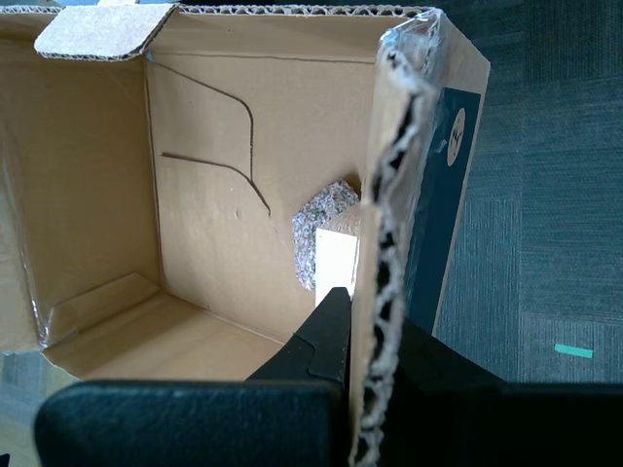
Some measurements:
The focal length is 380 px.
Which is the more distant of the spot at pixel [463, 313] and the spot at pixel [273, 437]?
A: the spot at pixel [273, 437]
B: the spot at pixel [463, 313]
B
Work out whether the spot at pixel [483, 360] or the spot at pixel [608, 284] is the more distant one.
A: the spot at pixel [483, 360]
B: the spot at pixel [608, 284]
A
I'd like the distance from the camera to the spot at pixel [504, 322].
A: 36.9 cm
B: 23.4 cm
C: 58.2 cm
B
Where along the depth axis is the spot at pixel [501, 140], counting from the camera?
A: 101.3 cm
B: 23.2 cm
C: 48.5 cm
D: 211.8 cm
B
